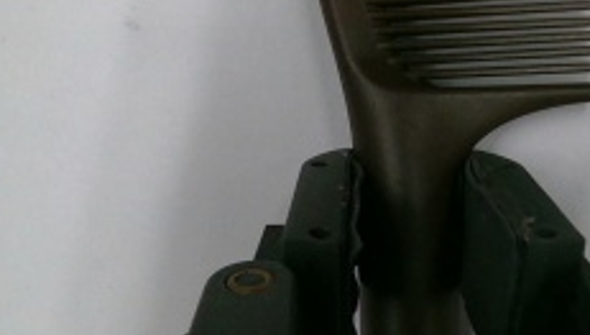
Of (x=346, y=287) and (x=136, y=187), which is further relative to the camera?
(x=136, y=187)

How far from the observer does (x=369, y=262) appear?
95mm

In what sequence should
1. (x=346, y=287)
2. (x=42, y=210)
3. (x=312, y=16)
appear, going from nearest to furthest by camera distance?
(x=346, y=287), (x=312, y=16), (x=42, y=210)

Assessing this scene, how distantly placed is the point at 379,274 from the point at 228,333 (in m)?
0.04

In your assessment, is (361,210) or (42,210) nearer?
(361,210)

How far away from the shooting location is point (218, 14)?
116 millimetres

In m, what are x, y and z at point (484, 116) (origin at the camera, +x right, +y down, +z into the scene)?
(0.031, -0.008, 0.088)

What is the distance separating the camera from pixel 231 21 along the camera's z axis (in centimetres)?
11.5

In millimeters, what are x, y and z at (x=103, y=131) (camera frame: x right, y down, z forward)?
(-41, -8, 127)

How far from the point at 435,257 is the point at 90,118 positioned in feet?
0.27

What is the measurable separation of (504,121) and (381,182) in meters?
0.02

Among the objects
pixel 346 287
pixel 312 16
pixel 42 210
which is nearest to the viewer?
pixel 346 287

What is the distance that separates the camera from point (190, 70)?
11.9 centimetres

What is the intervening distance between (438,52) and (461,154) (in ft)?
0.06

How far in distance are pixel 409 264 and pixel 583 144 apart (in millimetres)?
39

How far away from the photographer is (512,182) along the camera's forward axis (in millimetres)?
83

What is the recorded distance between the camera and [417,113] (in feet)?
0.29

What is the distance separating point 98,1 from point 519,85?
8.8 centimetres

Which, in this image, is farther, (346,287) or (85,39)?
(85,39)

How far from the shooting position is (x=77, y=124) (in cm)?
12.9

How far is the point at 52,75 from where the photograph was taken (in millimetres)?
129

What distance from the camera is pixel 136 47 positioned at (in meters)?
0.12

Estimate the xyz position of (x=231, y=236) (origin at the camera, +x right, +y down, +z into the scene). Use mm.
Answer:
(-13, 15, 121)
